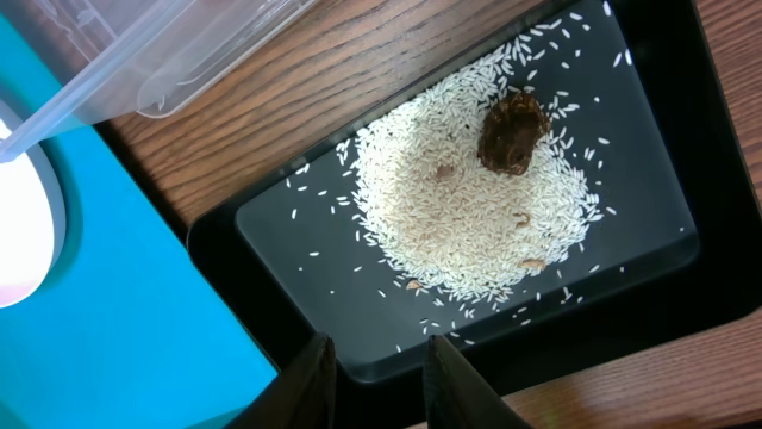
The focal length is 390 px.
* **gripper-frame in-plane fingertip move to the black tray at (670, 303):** right: 0.168 m, down: 0.068 m
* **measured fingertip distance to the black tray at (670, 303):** 0.211 m
